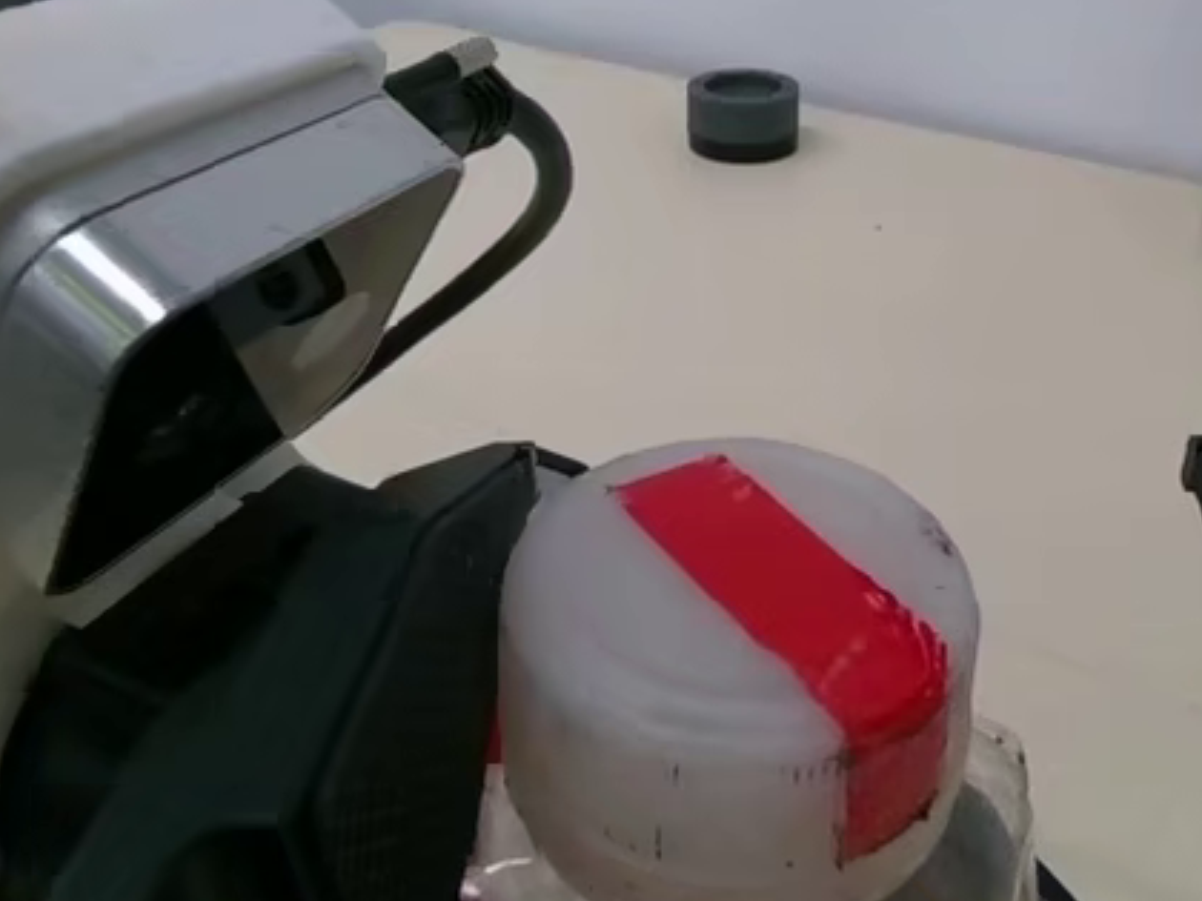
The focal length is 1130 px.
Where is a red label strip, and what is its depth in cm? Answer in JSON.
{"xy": [857, 645], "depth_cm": 8.5}
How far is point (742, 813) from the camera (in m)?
0.08
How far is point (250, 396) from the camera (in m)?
0.12
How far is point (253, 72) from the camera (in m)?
0.10
